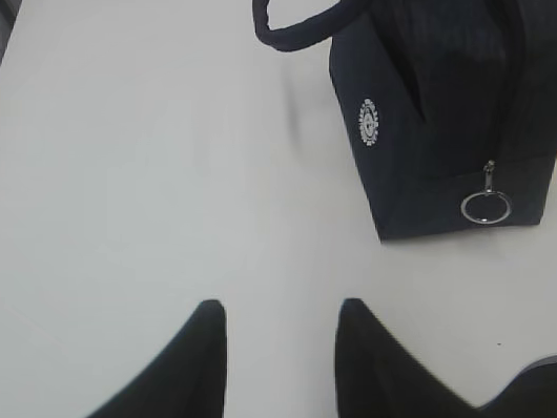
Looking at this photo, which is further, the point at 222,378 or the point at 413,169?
the point at 413,169

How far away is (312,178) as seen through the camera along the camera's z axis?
0.454m

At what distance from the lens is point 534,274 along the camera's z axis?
1.234 feet

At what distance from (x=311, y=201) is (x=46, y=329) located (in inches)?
9.22

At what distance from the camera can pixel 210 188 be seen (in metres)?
0.464

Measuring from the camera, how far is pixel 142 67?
579mm

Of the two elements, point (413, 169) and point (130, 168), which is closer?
point (413, 169)

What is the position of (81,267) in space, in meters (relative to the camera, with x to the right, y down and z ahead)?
(-0.165, 0.049, 0.433)

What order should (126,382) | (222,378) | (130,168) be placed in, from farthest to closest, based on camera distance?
(130,168) > (126,382) > (222,378)

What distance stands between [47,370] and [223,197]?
0.191 m

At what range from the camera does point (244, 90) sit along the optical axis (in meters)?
0.533

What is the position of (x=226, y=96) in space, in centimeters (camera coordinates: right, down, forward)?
(-5.4, -11.7, 53.2)

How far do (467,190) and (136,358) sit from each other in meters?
0.261

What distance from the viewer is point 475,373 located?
1.125ft

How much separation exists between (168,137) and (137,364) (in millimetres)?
227

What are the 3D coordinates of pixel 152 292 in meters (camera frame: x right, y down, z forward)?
(-0.100, 0.066, 0.410)

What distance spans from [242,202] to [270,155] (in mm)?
56

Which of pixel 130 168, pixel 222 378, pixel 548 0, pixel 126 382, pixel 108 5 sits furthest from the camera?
pixel 108 5

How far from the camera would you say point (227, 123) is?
0.508m

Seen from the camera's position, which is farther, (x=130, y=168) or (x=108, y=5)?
(x=108, y=5)

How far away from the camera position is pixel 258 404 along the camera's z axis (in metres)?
0.349

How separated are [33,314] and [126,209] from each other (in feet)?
0.373

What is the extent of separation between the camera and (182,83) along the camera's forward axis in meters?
0.554
